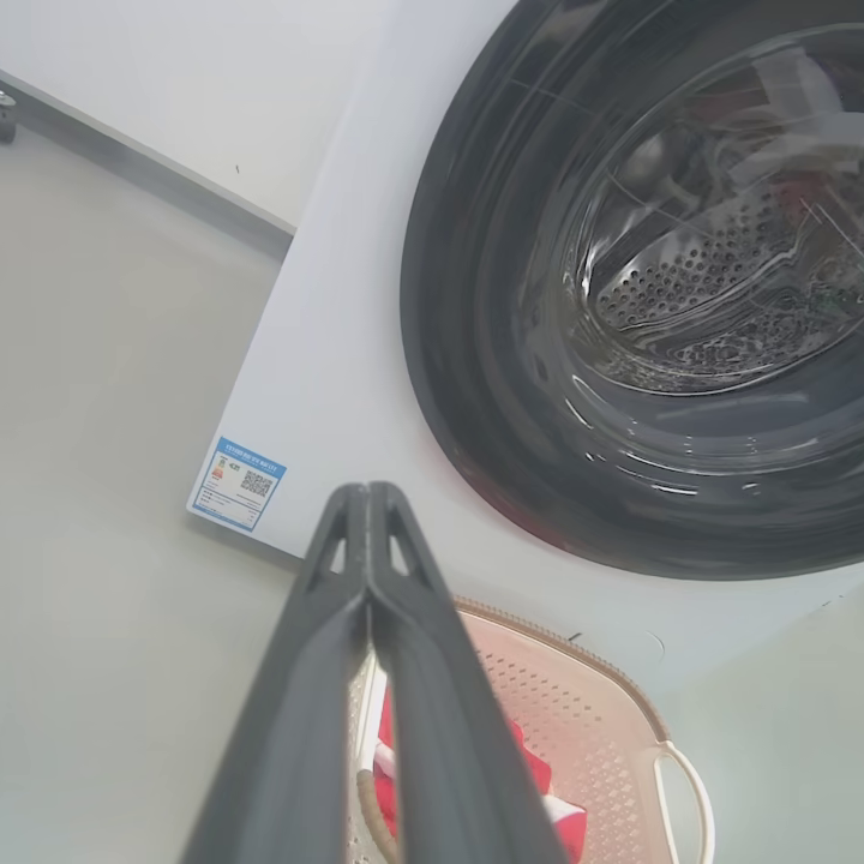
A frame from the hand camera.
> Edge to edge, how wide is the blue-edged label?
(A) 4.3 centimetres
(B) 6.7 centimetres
(B) 6.7 centimetres
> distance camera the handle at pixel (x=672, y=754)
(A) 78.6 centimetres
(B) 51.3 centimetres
(B) 51.3 centimetres
